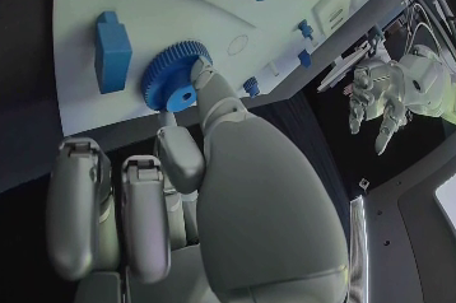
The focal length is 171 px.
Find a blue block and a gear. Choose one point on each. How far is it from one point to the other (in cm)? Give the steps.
Blue block: at (112, 50), depth: about 5.6 cm
Gear: at (176, 75), depth: about 11.4 cm
Gap across the image: about 1.6 cm
Depth gap = 11.4 - 5.6 = 5.8 cm
Distance = sqrt(gap across the image^2 + depth gap^2) = sqrt(1.6^2 + 5.8^2) = 6.0 cm
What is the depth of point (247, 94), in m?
0.30
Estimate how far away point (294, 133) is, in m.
1.51
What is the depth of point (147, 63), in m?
0.11
